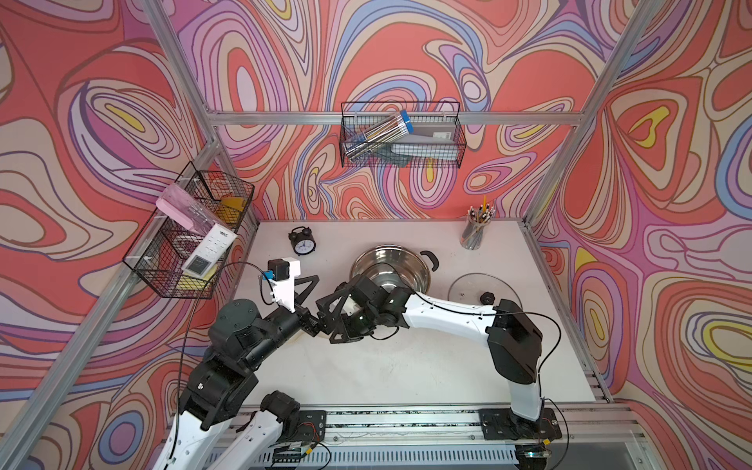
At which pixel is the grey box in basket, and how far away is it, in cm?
(428, 140), 89.4 cm
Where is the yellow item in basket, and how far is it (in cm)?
(231, 208), 78.9 cm
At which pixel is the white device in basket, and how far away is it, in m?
(207, 255), 0.704 m
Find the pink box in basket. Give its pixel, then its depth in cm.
(185, 206), 72.9 cm
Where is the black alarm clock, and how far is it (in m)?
(303, 243), 1.082 m
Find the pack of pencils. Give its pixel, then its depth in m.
(397, 126), 0.788 m
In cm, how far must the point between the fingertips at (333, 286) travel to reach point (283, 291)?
12.0
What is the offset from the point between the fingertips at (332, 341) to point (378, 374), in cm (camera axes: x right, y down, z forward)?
12.4, 11.4, 5.8
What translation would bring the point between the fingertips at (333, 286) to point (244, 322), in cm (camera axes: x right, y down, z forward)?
-9.9, 2.7, -17.9
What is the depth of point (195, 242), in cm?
71.2
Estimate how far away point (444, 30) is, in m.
0.769
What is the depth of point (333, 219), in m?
1.267
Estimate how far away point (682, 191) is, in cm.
63.1
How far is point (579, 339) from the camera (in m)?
0.948
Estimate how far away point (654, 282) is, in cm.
69.1
